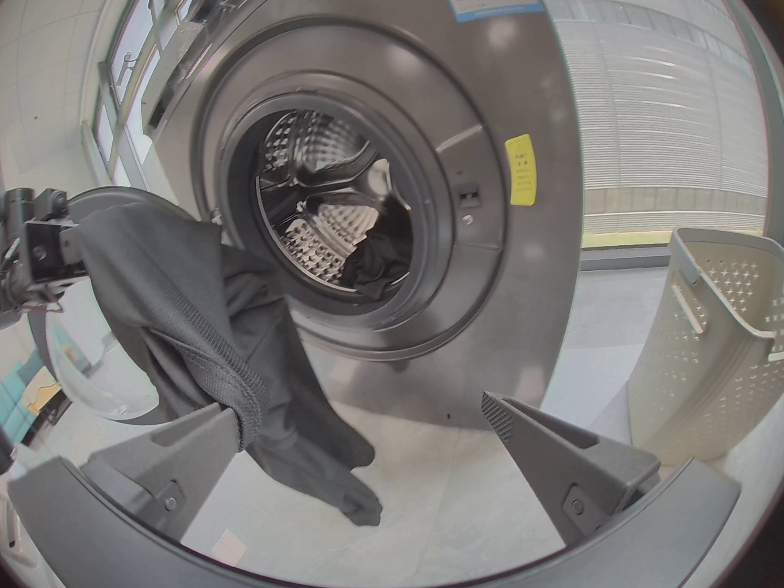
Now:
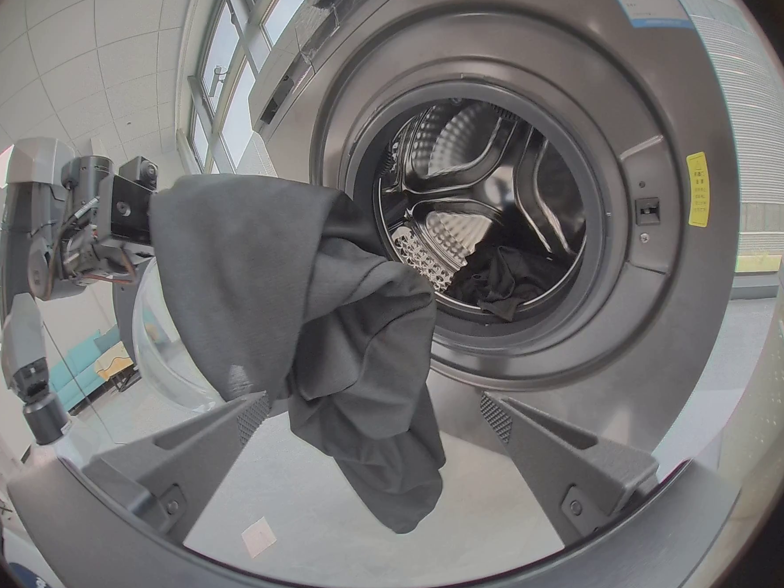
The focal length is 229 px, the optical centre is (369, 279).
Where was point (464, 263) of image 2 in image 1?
[354, 249]
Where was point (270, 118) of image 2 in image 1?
[157, 124]
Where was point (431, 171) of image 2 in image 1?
[319, 165]
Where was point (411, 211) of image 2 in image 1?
[304, 204]
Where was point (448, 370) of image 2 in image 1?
[334, 349]
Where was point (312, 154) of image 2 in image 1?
[192, 158]
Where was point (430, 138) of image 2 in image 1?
[317, 132]
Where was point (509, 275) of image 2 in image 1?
[379, 259]
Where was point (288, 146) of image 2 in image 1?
[172, 150]
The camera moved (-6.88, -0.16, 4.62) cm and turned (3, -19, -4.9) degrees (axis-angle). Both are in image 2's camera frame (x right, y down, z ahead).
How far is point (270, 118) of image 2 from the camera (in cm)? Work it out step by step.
Same point in image 1: (157, 124)
Lens distortion: too large to triangulate
Depth by eye ≈ 33.2 cm
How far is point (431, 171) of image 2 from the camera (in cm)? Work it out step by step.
Same point in image 1: (319, 165)
Lens distortion: too large to triangulate
Depth by eye ≈ 51.9 cm
